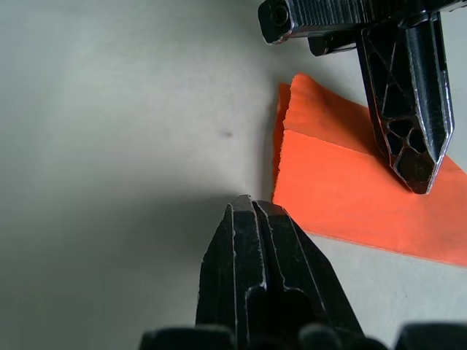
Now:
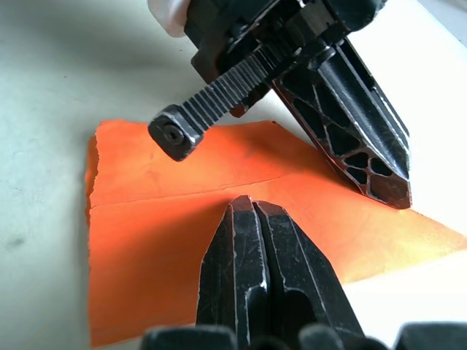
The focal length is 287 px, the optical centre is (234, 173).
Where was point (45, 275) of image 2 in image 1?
[245, 167]
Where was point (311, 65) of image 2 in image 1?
moved
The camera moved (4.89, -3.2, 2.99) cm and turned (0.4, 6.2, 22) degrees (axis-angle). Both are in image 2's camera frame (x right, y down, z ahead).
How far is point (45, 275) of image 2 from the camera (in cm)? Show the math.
In image 1: (245, 167)
Lens distortion: small
With the camera's turn undone = (245, 167) rotated by (-0.4, -6.2, -22) degrees = (212, 171)
Disparity in x = 212 - 45 = 167 px
Pixels from centre = 212 - 234 = -22 px
Depth = (focal length * move right - pixels from centre * move ahead) / disparity = (287 * 4.89 - (-22) * 2.99) / 167 = (1403.43 - (-65.78)) / 167 = 1469.21 / 167 = 8.8 cm
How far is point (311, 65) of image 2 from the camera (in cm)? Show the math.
In image 1: it moved, so can't triangulate
Estimated depth: about 9.5 cm
